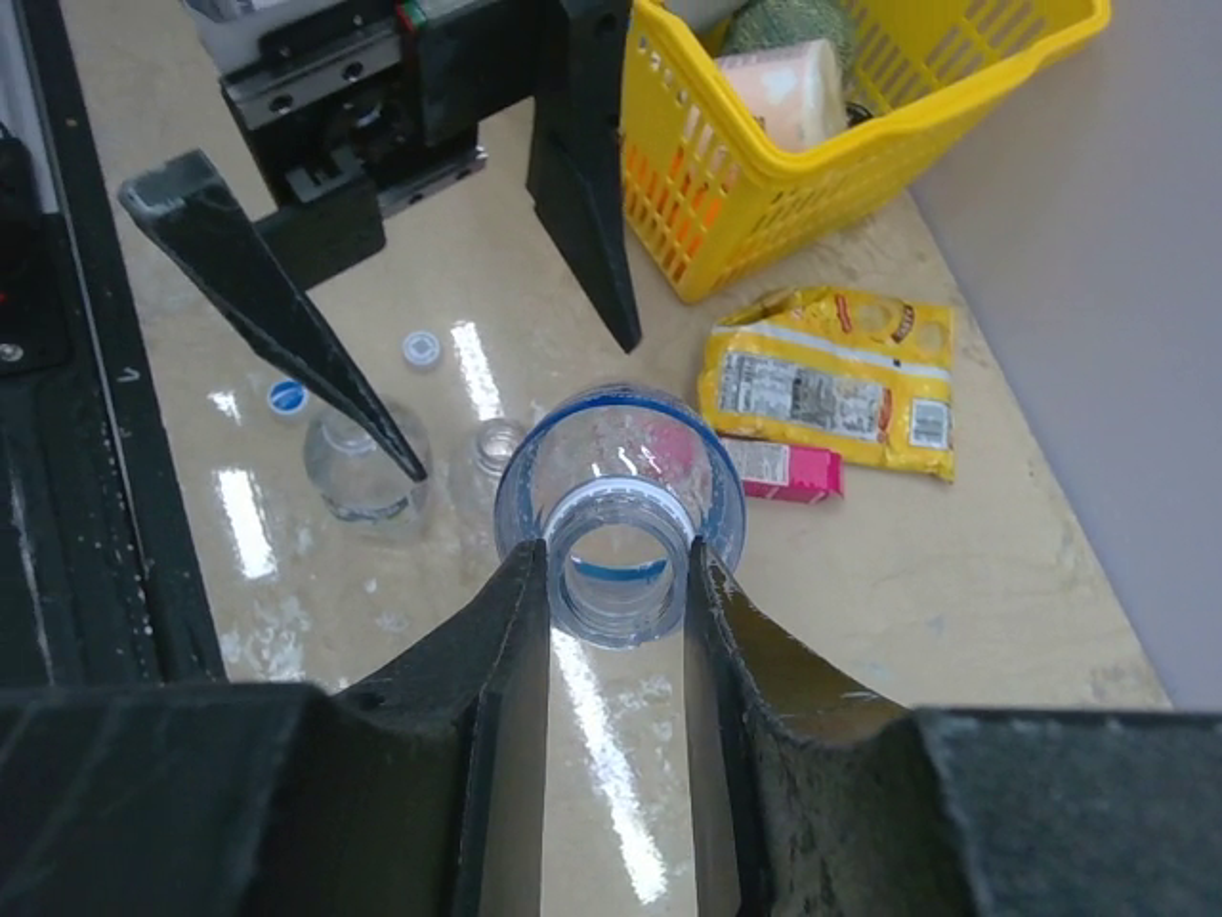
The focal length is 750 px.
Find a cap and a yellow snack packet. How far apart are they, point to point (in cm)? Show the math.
Cap: pixel (422, 348), depth: about 60.3 cm
Yellow snack packet: pixel (829, 367), depth: about 63.7 cm
Offset across the image: about 33.6 cm
Depth offset = 63.7 - 60.3 = 3.4 cm
Distance = sqrt(offset across the image^2 + depth offset^2) = sqrt(33.6^2 + 3.4^2) = 33.8 cm
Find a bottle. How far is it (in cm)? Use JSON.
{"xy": [367, 491], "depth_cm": 42.5}
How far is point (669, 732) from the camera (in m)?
0.56
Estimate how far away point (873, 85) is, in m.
0.69
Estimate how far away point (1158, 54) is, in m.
0.51
